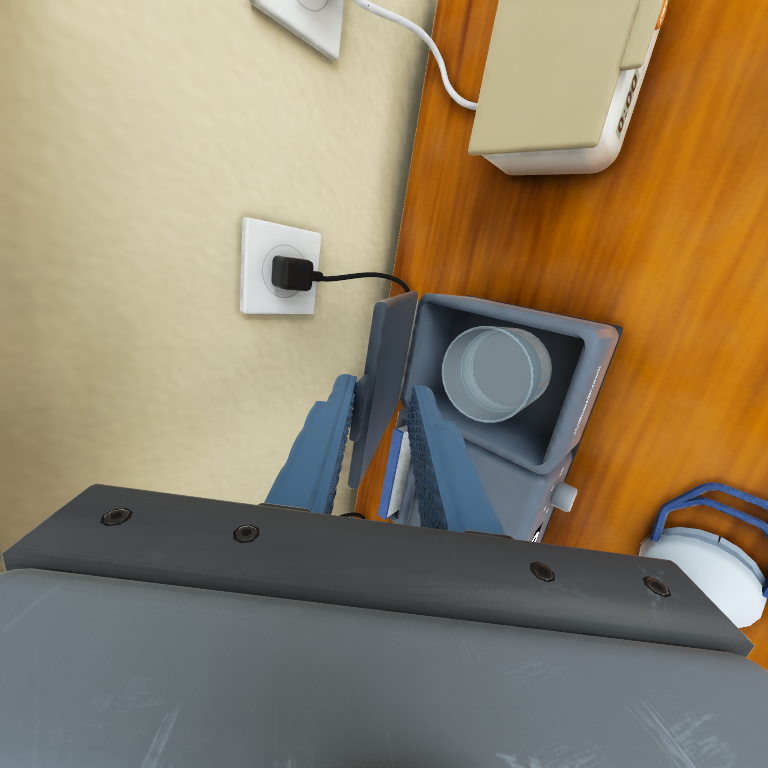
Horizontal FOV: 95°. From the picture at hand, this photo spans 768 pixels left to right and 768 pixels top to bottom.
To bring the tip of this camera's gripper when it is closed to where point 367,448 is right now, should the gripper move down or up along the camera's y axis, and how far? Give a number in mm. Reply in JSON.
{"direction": "down", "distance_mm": 31}

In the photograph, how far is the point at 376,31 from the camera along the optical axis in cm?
34.5

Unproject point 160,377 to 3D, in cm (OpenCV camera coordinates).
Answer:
(-19.2, -0.6, 30.4)

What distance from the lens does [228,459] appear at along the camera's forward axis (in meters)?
0.38

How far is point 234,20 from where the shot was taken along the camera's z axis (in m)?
0.26

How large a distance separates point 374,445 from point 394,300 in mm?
101

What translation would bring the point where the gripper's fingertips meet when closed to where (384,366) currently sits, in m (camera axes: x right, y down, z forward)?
(0.001, -0.019, 0.005)

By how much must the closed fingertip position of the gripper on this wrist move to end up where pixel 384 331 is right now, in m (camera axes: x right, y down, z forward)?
(0.001, -0.037, -0.021)

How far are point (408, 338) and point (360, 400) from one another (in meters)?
0.14

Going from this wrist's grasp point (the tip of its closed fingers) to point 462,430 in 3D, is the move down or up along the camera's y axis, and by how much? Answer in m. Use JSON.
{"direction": "down", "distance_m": 0.032}

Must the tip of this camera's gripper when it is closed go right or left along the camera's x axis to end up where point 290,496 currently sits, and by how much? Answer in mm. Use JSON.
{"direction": "left", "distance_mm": 24}

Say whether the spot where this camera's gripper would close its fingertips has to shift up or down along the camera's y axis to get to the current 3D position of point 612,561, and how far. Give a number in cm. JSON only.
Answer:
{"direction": "down", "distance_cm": 3.0}

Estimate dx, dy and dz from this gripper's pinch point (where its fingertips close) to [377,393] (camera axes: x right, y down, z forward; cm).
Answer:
(-0.3, -0.3, 0.1)

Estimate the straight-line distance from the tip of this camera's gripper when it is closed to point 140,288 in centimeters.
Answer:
21.4

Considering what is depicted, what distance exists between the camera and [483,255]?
1.207ft

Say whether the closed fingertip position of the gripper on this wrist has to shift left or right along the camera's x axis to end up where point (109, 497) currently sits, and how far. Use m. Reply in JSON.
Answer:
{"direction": "left", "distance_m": 0.054}

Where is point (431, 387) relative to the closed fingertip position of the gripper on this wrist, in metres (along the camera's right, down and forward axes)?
(0.052, -0.005, 0.169)

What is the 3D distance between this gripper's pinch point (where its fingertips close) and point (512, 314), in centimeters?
13.0

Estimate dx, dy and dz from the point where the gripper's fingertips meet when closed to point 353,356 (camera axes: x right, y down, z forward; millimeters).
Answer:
(-40, -46, 266)

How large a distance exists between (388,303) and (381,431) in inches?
4.46
